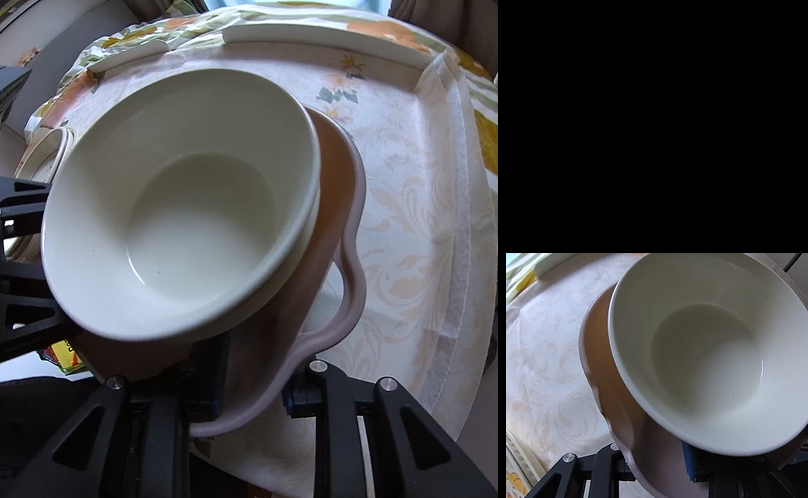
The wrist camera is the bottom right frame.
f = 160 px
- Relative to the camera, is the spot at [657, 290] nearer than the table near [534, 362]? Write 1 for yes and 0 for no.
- 1
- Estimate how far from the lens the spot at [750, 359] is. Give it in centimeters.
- 9.2 cm from the camera.
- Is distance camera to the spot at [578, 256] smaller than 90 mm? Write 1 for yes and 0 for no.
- 0
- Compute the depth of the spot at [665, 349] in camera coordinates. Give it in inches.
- I'd estimate 3.7 in.
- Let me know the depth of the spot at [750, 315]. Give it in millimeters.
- Approximately 92 mm.
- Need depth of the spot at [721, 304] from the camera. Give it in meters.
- 0.097 m.
